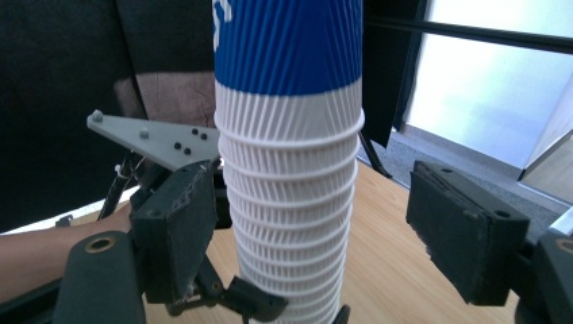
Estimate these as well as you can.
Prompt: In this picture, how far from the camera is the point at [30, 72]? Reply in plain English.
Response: 94.7 centimetres from the camera.

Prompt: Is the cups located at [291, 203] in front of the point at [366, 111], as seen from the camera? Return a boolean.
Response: True

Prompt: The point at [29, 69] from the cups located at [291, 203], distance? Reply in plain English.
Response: Just about 120.2 centimetres.

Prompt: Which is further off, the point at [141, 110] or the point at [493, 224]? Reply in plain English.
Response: The point at [141, 110] is farther.

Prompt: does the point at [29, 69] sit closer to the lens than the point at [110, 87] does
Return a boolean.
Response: True

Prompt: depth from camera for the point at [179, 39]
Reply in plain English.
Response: Close to 117.2 centimetres.

